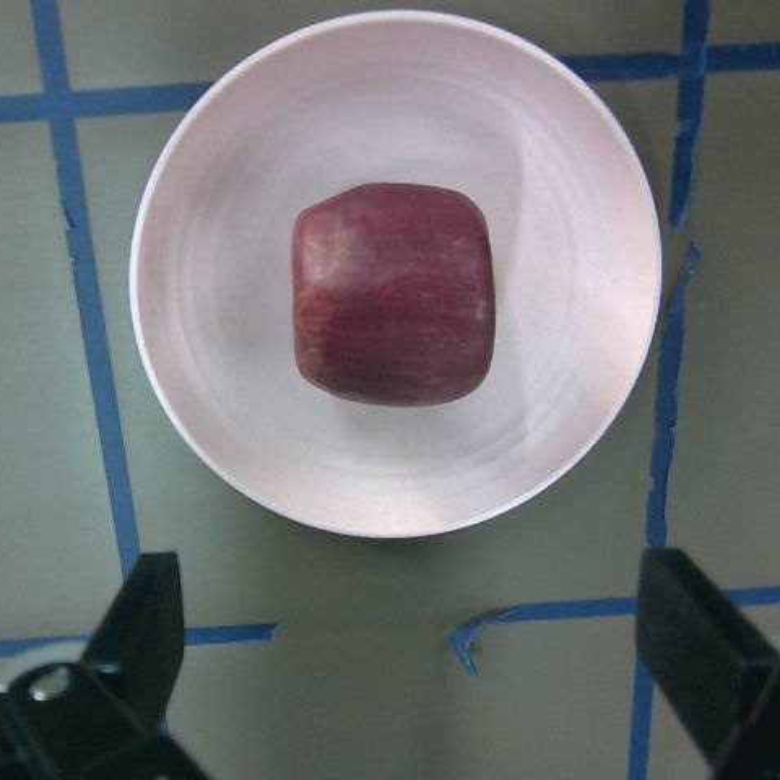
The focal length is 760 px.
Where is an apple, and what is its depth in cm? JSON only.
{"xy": [392, 259], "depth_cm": 22.7}
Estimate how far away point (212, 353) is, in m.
0.302
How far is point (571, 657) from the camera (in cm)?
36.4
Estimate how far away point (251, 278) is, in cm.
29.9
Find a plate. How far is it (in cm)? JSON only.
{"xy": [381, 96], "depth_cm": 27.5}
